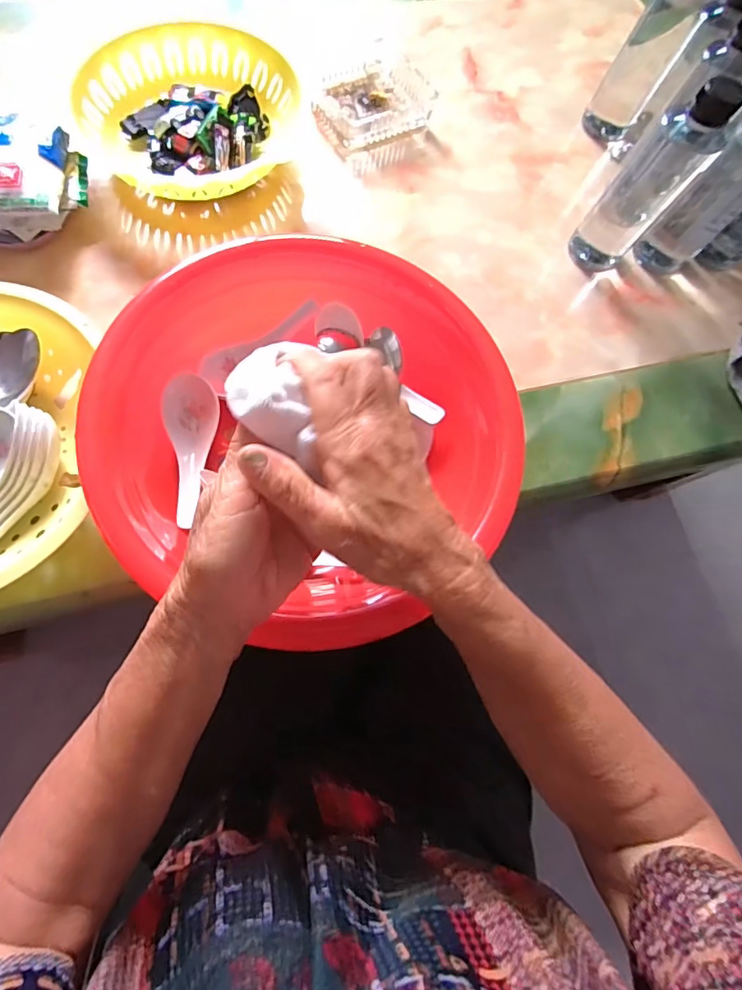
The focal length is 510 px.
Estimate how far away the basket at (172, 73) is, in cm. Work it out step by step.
Opposite edges: (69, 104), (301, 104)
Physical span ≈ 25.1 cm
Span in the image = 301 − 69 = 232 px
Distance = focal length × physical span ÷ span in the image = 510 × 25.1 ÷ 232 = 55.2 cm
